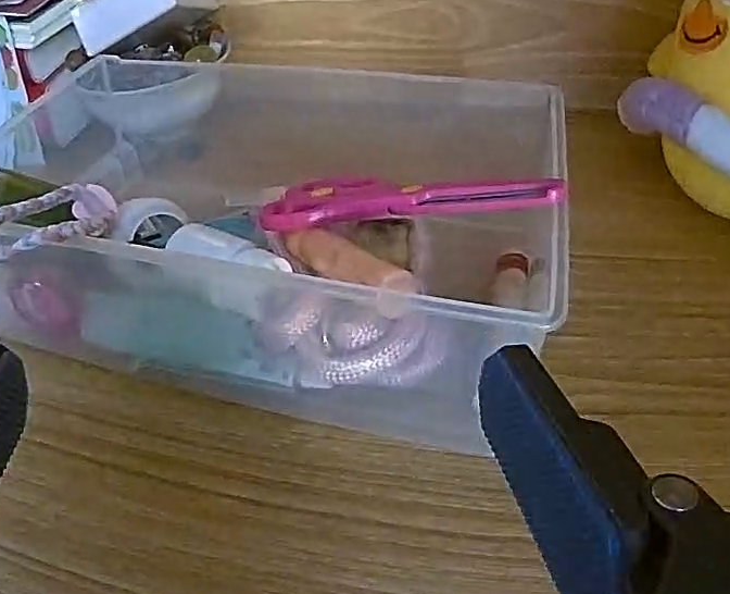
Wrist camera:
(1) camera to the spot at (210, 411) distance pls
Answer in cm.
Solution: 25.8
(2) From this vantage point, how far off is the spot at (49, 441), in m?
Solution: 0.243
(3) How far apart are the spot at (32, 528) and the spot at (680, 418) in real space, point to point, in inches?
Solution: 9.7
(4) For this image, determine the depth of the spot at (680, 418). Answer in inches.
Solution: 9.7
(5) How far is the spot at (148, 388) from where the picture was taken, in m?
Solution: 0.265
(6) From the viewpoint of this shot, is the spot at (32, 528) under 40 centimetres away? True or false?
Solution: true
